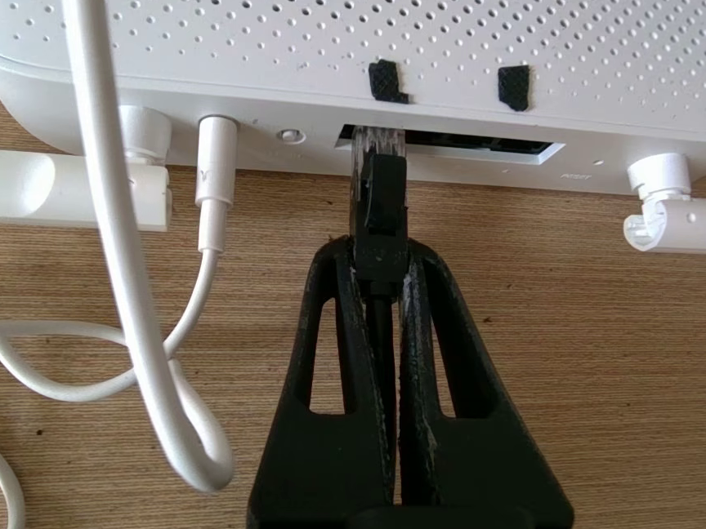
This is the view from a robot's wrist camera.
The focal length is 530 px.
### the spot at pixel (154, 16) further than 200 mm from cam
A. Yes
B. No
B.

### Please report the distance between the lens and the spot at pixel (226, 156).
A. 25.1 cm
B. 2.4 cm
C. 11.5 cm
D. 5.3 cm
C.

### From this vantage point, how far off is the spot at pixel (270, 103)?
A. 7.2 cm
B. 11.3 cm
B.

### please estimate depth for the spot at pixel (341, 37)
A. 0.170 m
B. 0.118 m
B.

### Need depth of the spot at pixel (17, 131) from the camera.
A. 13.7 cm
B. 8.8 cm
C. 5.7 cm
A.

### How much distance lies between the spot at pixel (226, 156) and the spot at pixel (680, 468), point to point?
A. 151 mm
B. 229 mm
A.

